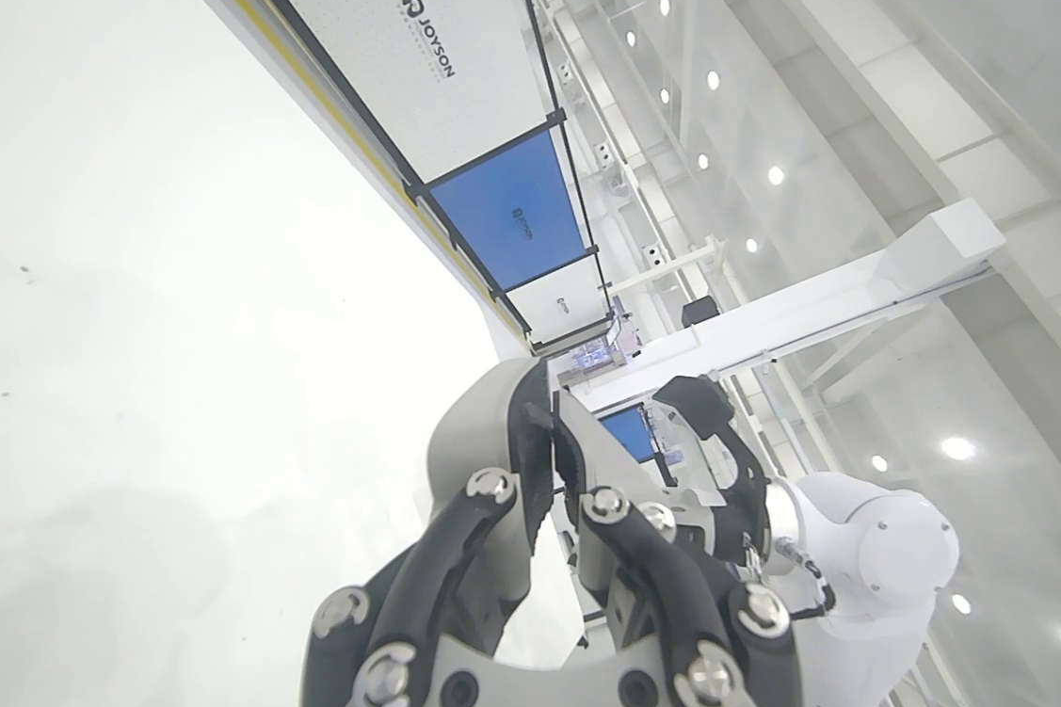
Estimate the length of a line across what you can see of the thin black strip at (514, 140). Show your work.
True size ≈ 70.1 cm
Edge pixels: (432, 189), (563, 113)
Apparent size = √((563 - 432)² + (189 - 113)²) = 151 px
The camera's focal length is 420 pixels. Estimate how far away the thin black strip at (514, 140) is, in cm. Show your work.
Depth = focal length × true size / apparent size = 420 × 70.1 / 151 = 195.0 cm
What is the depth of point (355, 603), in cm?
7.6
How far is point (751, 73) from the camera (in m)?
3.69
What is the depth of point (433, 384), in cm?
45.4
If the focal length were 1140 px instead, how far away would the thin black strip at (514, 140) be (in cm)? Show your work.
Depth = focal length × true size / apparent size = 1140 × 70.1 / 151 = 529.2 cm
